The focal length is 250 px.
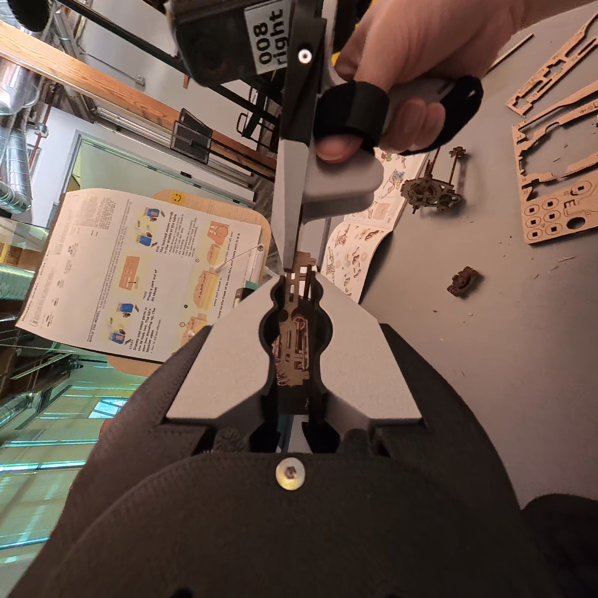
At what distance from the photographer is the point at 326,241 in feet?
1.780

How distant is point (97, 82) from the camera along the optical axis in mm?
2212

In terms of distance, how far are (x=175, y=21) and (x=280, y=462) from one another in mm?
233

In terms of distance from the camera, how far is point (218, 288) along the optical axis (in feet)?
1.518

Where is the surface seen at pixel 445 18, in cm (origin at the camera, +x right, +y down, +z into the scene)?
(6.9, -13.3, 11.9)

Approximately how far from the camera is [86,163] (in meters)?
3.395

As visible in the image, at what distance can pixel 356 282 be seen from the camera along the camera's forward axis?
0.409 metres

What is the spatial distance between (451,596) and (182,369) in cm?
7.4

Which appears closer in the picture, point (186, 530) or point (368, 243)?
point (186, 530)

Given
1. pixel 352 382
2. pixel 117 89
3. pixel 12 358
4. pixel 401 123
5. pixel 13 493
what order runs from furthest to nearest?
pixel 12 358, pixel 13 493, pixel 117 89, pixel 401 123, pixel 352 382

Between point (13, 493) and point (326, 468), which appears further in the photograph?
point (13, 493)

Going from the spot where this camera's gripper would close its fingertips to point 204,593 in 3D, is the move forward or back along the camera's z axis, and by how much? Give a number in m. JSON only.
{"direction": "back", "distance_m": 0.116}

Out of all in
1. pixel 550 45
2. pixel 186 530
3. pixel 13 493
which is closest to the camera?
pixel 186 530

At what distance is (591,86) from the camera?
21.0 centimetres

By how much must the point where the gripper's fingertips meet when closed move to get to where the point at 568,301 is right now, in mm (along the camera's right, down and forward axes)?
(213, 16, 44)

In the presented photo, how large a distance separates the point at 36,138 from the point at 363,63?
14.923 feet

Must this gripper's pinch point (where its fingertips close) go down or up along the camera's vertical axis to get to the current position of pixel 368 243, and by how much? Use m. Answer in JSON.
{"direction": "up", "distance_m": 0.073}

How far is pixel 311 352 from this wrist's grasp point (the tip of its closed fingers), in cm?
31.3

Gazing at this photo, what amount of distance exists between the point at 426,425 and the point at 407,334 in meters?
0.275

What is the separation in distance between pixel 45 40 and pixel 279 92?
223.1 cm

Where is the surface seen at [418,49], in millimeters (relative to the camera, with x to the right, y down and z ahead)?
(59, -124, 125)

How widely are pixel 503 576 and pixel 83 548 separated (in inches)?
2.64

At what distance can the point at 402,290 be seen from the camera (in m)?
0.339

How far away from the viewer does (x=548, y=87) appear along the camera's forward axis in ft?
0.784

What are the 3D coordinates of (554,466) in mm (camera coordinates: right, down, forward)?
(187, 123, 184)

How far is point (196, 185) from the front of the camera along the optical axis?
152.76 inches

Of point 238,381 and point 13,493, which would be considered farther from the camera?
point 13,493
